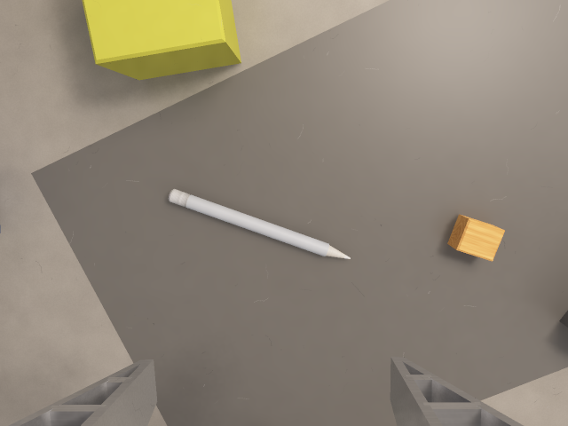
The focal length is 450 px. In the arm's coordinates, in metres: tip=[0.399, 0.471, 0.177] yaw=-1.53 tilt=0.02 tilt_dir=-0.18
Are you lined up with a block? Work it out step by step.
Block: pixel (476, 237)
Going straight down, the gripper lands at: (284, 255)
Gap right in the image: about 0.110 m
Gap up in the image: about 0.013 m
Image right, in the arm's axes = (cos(yaw), sin(yaw)) = (cos(-1.53), sin(-1.53)) = (0.041, -0.999)
Image up, in the arm's axes = (-sin(yaw), cos(yaw)) = (0.999, 0.041)
Move = gap right * image right + gap up * image up = 0.110 * (0.041, -0.999) + 0.013 * (0.999, 0.041) = (0.017, -0.109) m
Goal = tip + move = (0.399, 0.471) + (0.017, -0.109) = (0.416, 0.362) m
Distance to move = sqrt(0.017^2 + (-0.109)^2) = 0.110 m
Lined up (within 0.02 m)? 0.110 >= 0.02, so no
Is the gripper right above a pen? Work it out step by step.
Pen: pixel (254, 224)
Going straight down, the gripper lands at: (284, 255)
Gap right in the image: about -0.018 m
Gap up in the image: about 0.022 m
Image right, in the arm's axes = (cos(yaw), sin(yaw)) = (cos(-1.53), sin(-1.53)) = (0.041, -0.999)
Image up, in the arm's axes = (-sin(yaw), cos(yaw)) = (0.999, 0.041)
Move = gap right * image right + gap up * image up = -0.018 * (0.041, -0.999) + 0.022 * (0.999, 0.041) = (0.021, 0.019) m
Goal = tip + move = (0.399, 0.471) + (0.021, 0.019) = (0.420, 0.490) m
Distance to move = sqrt(0.021^2 + 0.019^2) = 0.028 m
Lined up (within 0.02 m)? 0.028 >= 0.02, so no
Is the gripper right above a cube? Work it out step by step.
Cube: pixel (161, 35)
Going straight down, the gripper lands at: (284, 255)
Gap right in the image: about -0.050 m
Gap up in the image: about 0.119 m
Image right, in the arm's axes = (cos(yaw), sin(yaw)) = (cos(-1.53), sin(-1.53)) = (0.041, -0.999)
Image up, in the arm's axes = (-sin(yaw), cos(yaw)) = (0.999, 0.041)
Move = gap right * image right + gap up * image up = -0.050 * (0.041, -0.999) + 0.119 * (0.999, 0.041) = (0.117, 0.055) m
Goal = tip + move = (0.399, 0.471) + (0.117, 0.055) = (0.516, 0.526) m
Distance to move = sqrt(0.117^2 + 0.055^2) = 0.129 m
Lined up (within 0.02 m)? 0.129 >= 0.02, so no
